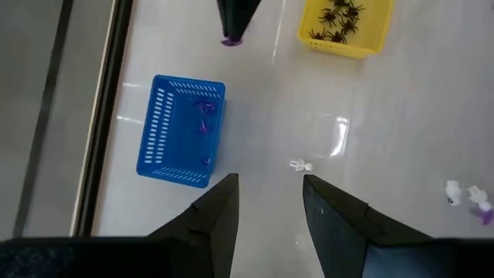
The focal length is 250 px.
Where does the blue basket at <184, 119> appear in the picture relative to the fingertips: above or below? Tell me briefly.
The blue basket at <184, 119> appears above the fingertips in the picture.
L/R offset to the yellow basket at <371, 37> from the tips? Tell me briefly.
16.7 centimeters right, approximately.
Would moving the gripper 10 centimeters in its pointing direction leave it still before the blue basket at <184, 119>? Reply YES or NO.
YES
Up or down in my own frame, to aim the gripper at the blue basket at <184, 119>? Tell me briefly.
Go down.
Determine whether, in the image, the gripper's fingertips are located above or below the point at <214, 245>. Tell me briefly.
In the image, the gripper's fingertips are above the point at <214, 245>.
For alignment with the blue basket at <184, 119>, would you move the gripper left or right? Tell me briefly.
Should be left.
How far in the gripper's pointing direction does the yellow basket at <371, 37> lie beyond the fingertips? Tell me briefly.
29.6 centimeters along the approach axis.
